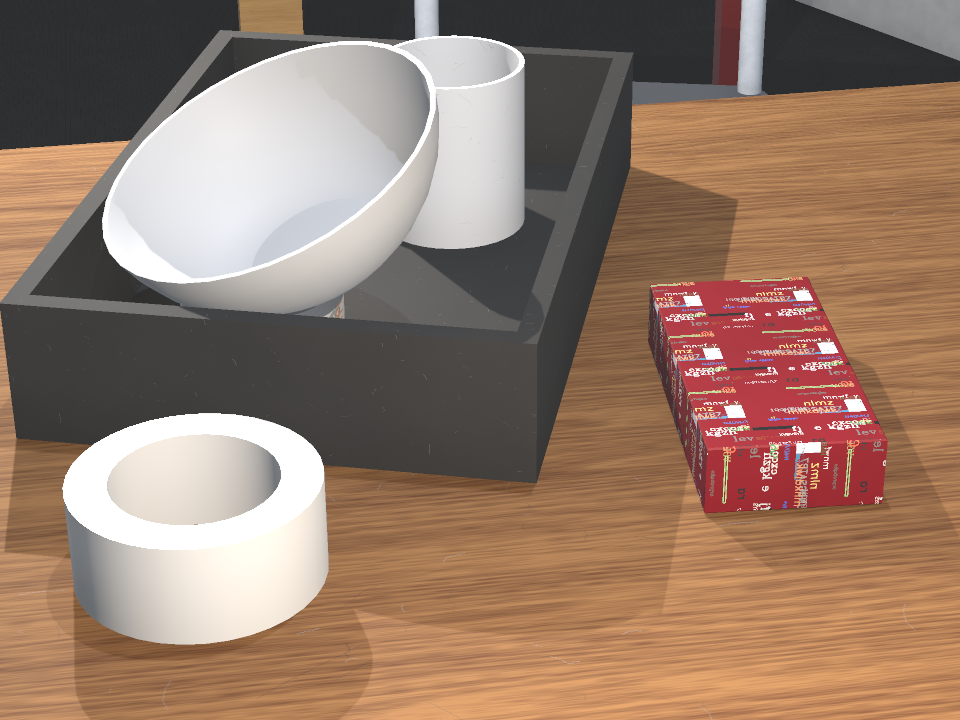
### Determine the distance from the box seen at [764, 396] to the spot at [832, 445]. [centimeters] Roughly is fine.
5 cm

### Which is the more distant of the spot at [909, 1] and the bowl seen at [280, 180]?
the spot at [909, 1]

### How much distance lies between the spot at [909, 1] and the spot at [369, 91], point to point? [centimeters] Roughly is fine.
299 cm

### Depth reading at the box seen at [764, 396]? [centimeters] Roughly is fine.
105 cm

### What depth would a depth sensor at the camera report for the spot at [369, 91]? [centimeters] Roughly is fine.
117 cm

### In three-dimensional space, how far apart are the spot at [544, 546] and the bowl seen at [280, 180]? [centimeters] Roughly is fine.
29 cm

